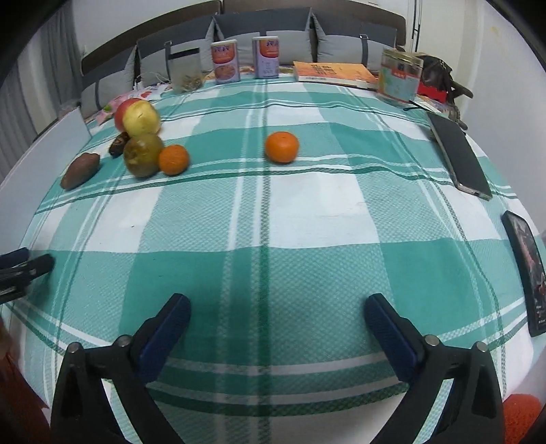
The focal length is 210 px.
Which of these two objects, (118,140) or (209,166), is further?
(118,140)

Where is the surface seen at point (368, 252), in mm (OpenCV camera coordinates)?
(62, 12, 131)

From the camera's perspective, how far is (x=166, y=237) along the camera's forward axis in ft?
0.47

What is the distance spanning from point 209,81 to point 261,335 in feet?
2.01

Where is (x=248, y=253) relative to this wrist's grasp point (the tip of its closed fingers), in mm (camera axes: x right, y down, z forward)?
(-19, -25, 4)

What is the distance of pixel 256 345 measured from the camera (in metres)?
0.10

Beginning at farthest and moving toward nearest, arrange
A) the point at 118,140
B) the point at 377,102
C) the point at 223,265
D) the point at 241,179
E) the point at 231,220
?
the point at 377,102
the point at 118,140
the point at 241,179
the point at 231,220
the point at 223,265

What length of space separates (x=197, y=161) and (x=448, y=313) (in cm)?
25.7

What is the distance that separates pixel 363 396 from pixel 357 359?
2.2cm

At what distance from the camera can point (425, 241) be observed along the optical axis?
5.23 inches

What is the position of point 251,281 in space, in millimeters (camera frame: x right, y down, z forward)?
(-15, 28, 122)

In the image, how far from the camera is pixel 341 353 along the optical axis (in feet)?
0.31

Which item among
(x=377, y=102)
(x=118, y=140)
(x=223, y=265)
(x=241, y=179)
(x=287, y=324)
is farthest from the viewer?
(x=377, y=102)

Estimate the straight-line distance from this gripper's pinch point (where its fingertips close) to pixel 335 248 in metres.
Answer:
0.05

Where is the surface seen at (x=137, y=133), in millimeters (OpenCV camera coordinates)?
(-192, -141, 220)

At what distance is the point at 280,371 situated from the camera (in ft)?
0.30

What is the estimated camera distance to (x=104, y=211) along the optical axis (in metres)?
0.16

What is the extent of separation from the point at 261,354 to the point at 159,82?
4.863ft

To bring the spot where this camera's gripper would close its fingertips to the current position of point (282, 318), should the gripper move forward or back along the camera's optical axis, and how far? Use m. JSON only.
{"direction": "back", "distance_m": 0.020}

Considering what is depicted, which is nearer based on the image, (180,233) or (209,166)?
(180,233)

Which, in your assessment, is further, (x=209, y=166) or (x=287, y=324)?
(x=209, y=166)

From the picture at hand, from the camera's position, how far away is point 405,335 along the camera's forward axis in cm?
6.6

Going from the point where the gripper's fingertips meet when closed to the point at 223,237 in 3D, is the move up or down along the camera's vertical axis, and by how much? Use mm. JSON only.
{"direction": "up", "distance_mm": 35}

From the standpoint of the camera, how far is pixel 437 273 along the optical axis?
4.59 inches

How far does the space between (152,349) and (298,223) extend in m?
0.12

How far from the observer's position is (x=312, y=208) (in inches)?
6.07

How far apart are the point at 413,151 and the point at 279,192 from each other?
0.19 m
